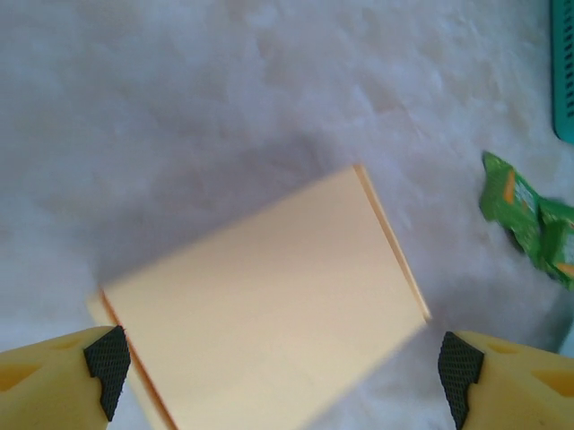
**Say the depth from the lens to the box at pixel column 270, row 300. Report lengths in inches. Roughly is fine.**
Roughly 7 in

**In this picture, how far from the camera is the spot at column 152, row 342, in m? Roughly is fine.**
Roughly 0.15 m

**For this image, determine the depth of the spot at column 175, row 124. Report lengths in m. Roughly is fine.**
Roughly 0.20 m

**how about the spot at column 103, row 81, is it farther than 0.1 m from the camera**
Yep

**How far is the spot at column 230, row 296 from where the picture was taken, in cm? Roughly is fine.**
Roughly 16 cm

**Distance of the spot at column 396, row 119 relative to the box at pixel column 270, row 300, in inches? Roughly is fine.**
Roughly 7 in

